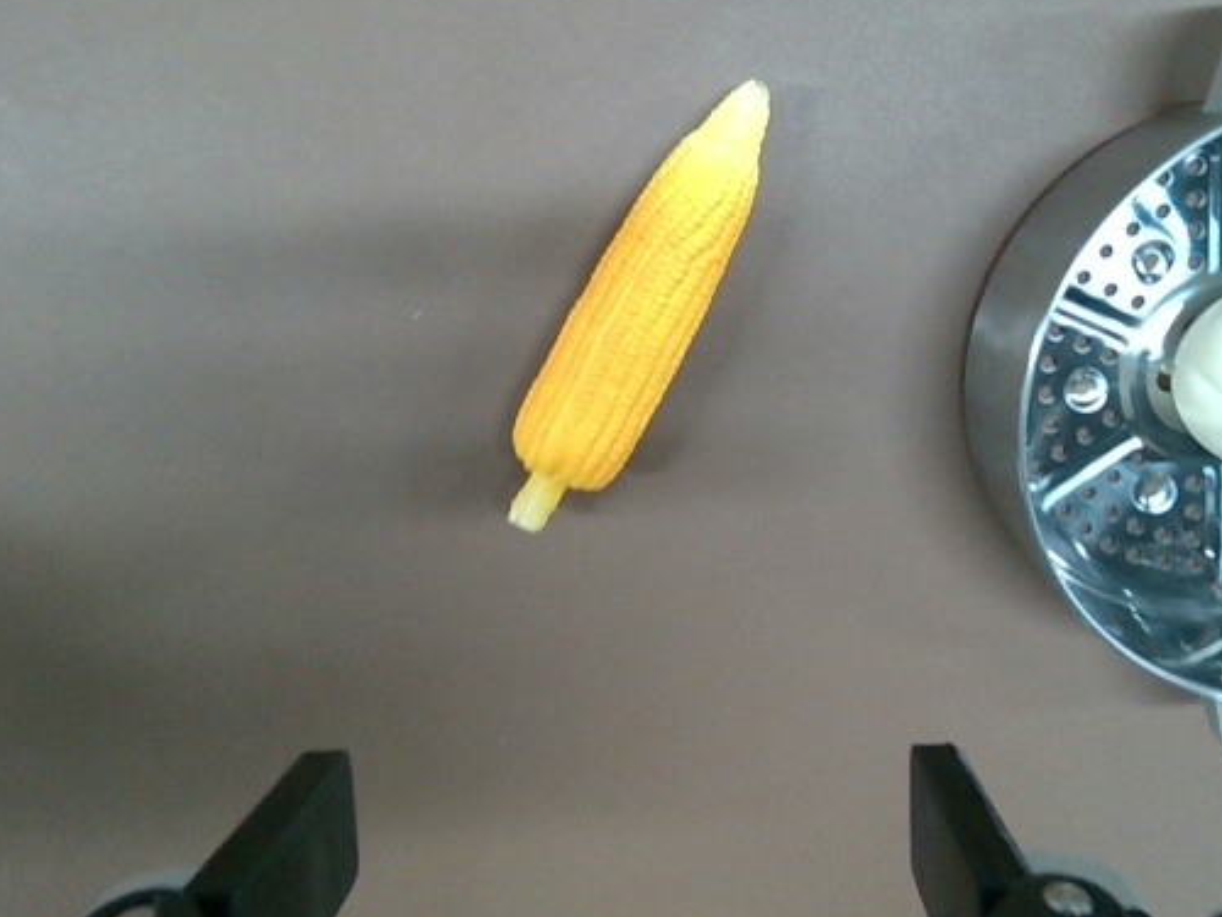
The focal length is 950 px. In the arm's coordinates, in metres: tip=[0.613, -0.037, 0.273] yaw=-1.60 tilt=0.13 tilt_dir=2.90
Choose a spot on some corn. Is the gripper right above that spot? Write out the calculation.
Corn: pixel (629, 328)
Going straight down, the gripper lands at: (683, 404)
Offset right in the picture ≈ -0.019 m
Offset up in the picture ≈ 0.041 m
Picture right, in the arm's axes = (cos(yaw), sin(yaw)) = (cos(-1.60), sin(-1.60)) = (-0.029, -1.000)
Picture up, in the arm's axes = (-sin(yaw), cos(yaw)) = (1.000, -0.029)
Move = offset right * picture right + offset up * picture up = -0.019 * (-0.029, -1.000) + 0.041 * (1.000, -0.029) = (0.042, 0.018) m
Goal = tip + move = (0.613, -0.037) + (0.042, 0.018) = (0.655, -0.019) m
Distance to move = sqrt(0.042^2 + 0.018^2) = 0.046 m
Lined up (within 0.02 m)? 0.046 >= 0.02, so no
